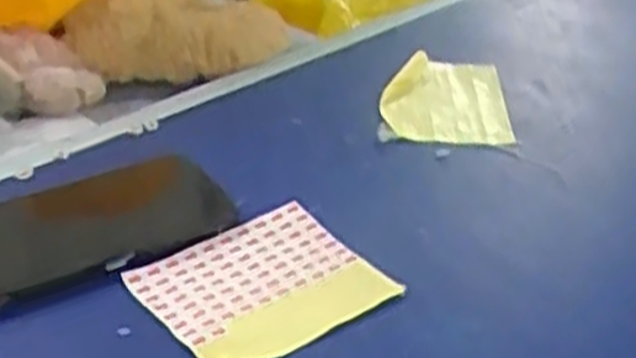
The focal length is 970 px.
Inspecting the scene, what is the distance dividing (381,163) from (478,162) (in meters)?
0.067

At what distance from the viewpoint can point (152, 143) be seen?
0.642 meters

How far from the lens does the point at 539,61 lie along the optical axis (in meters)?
0.768

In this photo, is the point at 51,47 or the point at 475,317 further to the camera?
the point at 51,47

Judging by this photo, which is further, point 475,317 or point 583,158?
point 583,158

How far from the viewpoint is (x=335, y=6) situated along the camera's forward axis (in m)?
1.096

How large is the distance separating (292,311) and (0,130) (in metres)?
0.271

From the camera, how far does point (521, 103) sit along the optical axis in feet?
2.364

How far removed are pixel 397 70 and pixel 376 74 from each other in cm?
1.9

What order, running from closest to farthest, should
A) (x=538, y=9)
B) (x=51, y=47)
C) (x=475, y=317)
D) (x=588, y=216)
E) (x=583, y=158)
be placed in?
(x=475, y=317)
(x=588, y=216)
(x=583, y=158)
(x=51, y=47)
(x=538, y=9)

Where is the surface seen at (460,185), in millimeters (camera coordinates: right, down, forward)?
(92, 4, 633)

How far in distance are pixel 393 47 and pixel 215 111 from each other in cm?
16.2

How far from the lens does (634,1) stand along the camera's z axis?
86.8 cm

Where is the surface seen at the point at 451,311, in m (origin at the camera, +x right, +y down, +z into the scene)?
(0.071, 0.071, 0.517)

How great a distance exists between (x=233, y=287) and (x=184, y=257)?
33 millimetres

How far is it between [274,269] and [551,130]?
0.258m

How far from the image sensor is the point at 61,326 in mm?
499

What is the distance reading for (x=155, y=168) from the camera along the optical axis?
0.583 metres

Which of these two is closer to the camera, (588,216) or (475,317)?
(475,317)

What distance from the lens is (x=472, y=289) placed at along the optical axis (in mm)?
535

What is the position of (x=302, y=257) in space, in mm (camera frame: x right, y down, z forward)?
(-9, 44, 546)

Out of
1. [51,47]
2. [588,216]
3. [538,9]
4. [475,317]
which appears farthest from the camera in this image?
[538,9]

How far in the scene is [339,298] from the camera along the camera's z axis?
51.9cm
